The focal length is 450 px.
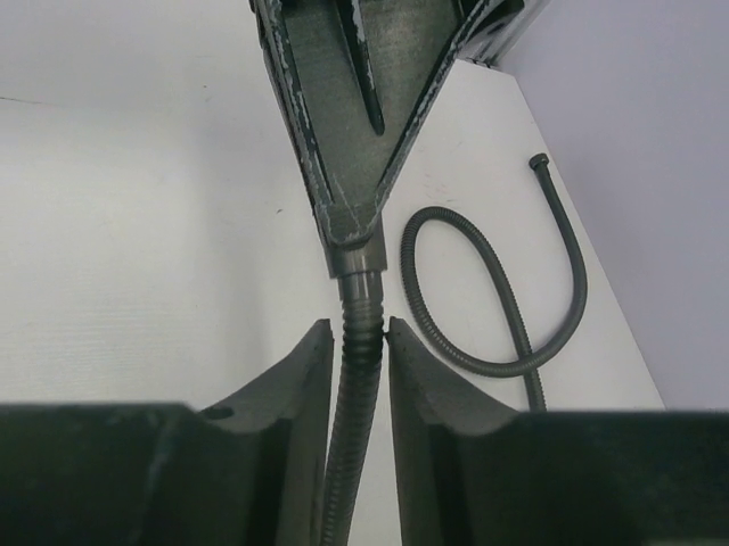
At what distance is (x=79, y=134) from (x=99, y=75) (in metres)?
0.069

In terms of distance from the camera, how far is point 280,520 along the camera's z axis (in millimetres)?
69

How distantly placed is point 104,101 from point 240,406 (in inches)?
15.37

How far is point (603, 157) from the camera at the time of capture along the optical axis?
58.5 centimetres

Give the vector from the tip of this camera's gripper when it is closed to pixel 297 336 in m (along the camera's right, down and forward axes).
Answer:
(-0.052, 0.027, 0.200)

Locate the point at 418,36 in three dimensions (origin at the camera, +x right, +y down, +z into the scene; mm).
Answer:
(16, -72, 130)

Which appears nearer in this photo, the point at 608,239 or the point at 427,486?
the point at 427,486

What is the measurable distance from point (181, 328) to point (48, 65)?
251 millimetres

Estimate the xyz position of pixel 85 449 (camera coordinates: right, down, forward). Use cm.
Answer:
(-2.1, 1.3, 3.2)

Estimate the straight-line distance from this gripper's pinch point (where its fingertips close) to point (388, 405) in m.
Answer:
0.225

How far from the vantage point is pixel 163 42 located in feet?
1.396

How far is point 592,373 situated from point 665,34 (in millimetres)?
402

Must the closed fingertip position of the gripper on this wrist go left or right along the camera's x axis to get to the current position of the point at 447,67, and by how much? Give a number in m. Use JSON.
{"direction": "right", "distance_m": 0.026}

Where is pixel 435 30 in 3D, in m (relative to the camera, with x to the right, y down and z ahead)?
(0.021, -0.074, 0.131)

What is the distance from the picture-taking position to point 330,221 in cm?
13.3

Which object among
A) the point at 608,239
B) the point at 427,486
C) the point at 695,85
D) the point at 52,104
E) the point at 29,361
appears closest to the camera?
the point at 427,486

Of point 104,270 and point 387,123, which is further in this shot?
point 104,270

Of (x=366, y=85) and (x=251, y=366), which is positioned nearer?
(x=366, y=85)

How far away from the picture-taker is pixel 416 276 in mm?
416

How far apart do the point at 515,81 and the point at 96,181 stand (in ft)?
2.079

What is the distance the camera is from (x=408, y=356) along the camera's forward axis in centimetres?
11.0

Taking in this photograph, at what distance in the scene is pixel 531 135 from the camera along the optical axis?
654 millimetres

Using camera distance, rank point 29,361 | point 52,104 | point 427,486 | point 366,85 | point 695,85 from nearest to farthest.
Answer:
point 427,486, point 366,85, point 29,361, point 52,104, point 695,85

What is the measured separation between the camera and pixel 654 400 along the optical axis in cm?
50.3

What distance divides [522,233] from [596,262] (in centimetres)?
12.6

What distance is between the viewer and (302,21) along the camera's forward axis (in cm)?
12.6

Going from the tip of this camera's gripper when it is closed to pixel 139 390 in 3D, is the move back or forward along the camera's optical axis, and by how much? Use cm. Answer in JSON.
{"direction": "forward", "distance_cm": 13.6}
